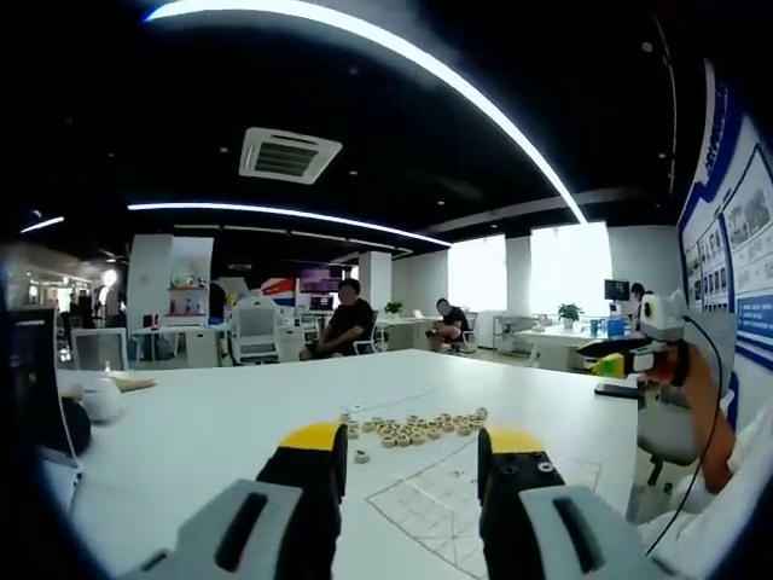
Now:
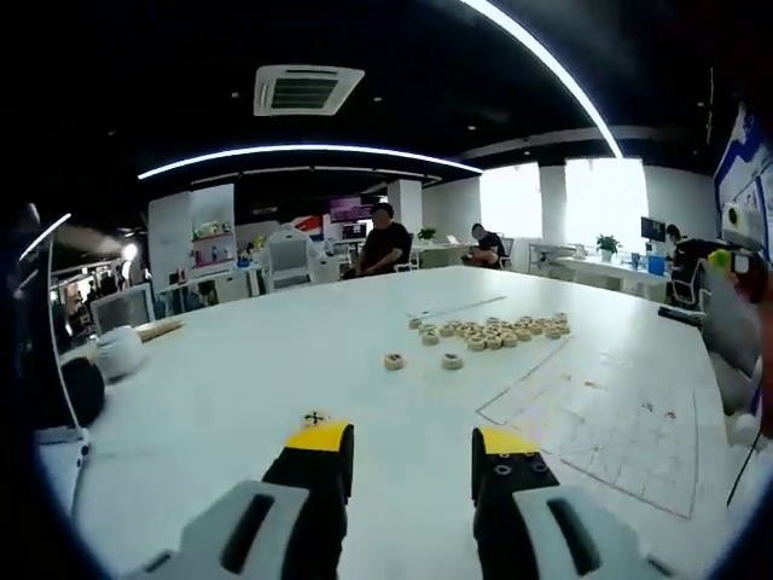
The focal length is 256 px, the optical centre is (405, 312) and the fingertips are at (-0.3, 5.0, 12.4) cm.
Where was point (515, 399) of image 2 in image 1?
[401, 491]
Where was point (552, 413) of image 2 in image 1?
[427, 505]
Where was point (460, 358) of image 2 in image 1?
[368, 454]
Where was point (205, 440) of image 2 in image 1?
[177, 485]
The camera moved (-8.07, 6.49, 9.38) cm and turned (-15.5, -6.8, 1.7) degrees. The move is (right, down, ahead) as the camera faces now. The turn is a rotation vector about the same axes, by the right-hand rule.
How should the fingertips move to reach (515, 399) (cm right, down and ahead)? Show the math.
Match in image 1: (401, 491)
Lens distortion: too large to triangulate
Depth ≈ 24.5 cm
Right of the camera ≈ 11.8 cm
Down from the camera ≈ 9.3 cm
From the fingertips = (right, down, depth) - fingertips = (11.8, 9.3, 24.5) - (-0.3, 5.0, 12.4) = (12.1, 4.3, 12.1) cm
Between the fingers? no
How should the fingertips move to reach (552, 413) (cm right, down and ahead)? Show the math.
Match in image 1: (427, 505)
Lens distortion: too large to triangulate
Depth ≈ 21.1 cm
Right of the camera ≈ 14.8 cm
Down from the camera ≈ 10.2 cm
From the fingertips = (right, down, depth) - fingertips = (14.8, 10.2, 21.1) - (-0.3, 5.0, 12.4) = (15.1, 5.2, 8.7) cm
Between the fingers? no
